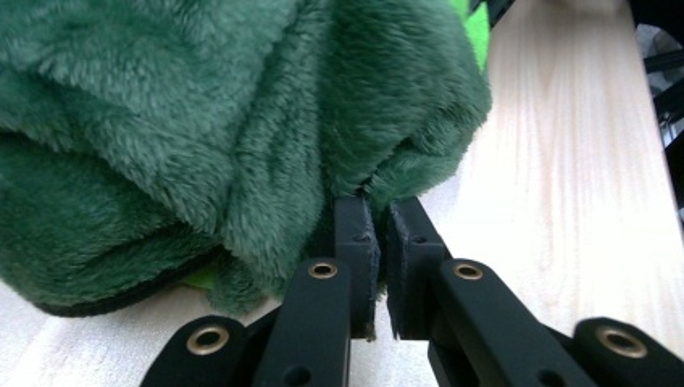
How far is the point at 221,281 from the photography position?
0.306 ft

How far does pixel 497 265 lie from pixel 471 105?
77 millimetres

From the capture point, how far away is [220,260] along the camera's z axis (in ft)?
0.307

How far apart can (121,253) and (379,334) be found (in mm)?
81

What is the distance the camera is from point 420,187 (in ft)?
0.311

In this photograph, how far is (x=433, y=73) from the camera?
8.8 cm

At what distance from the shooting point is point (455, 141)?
0.296 feet

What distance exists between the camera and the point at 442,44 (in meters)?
0.086

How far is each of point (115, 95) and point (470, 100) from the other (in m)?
0.081

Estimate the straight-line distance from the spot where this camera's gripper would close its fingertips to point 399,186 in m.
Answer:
0.023

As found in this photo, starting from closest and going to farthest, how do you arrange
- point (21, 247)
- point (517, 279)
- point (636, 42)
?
point (21, 247) → point (517, 279) → point (636, 42)

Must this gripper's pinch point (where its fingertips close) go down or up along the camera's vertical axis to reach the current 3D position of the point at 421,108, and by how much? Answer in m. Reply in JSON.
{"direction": "up", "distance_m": 0.028}

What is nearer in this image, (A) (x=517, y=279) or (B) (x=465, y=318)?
(B) (x=465, y=318)

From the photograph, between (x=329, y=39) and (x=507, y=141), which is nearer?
(x=329, y=39)

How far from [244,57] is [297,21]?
0.017 meters

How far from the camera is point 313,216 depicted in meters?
0.092

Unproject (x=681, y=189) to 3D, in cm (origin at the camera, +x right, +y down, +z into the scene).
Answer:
(35.6, -0.5, 36.5)

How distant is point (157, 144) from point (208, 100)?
0.016 metres

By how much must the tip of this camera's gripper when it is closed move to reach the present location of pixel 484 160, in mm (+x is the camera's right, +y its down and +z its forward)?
(55, -23, 45)

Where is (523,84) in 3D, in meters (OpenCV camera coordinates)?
(0.097, -0.059, 0.187)

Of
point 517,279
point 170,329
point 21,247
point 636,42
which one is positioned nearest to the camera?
point 21,247

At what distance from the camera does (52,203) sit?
0.080m

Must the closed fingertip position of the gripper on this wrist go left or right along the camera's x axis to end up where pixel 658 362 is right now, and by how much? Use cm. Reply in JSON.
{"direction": "right", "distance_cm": 3.7}

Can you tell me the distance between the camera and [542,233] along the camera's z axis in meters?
0.147

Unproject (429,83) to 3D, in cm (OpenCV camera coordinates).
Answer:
(2.2, -2.8, 8.9)

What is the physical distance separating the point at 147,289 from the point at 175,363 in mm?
37
